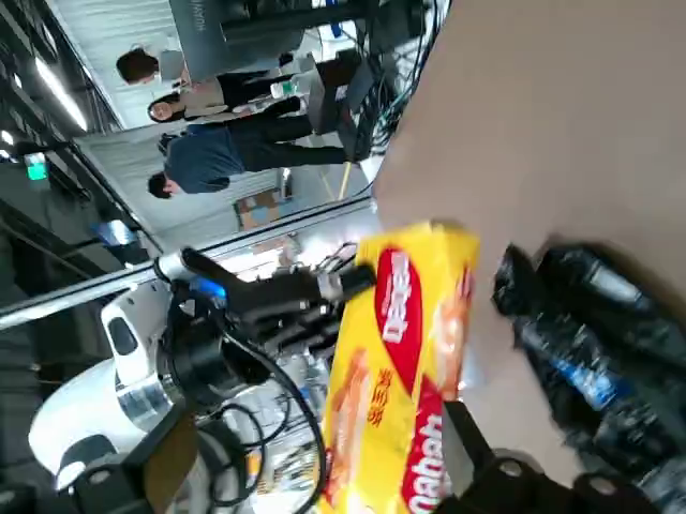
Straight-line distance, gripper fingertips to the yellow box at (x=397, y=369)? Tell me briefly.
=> The fingertips are 9.3cm from the yellow box at (x=397, y=369).
